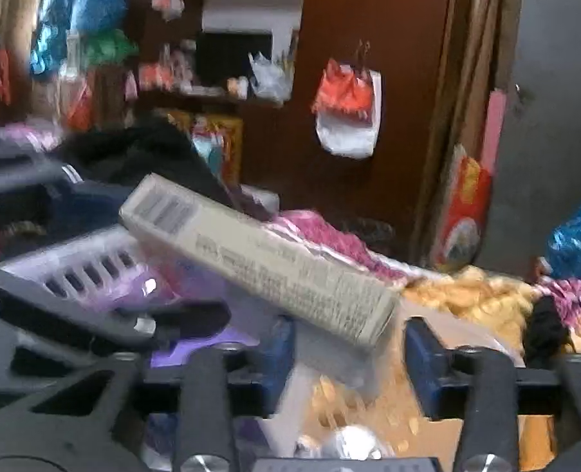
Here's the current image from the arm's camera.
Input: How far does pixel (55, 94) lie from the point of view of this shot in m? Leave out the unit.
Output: 2.9
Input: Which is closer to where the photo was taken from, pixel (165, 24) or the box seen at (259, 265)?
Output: box seen at (259, 265)
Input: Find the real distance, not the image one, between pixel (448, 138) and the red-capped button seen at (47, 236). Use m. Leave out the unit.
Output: not found
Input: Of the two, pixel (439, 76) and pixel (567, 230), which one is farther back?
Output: pixel (439, 76)
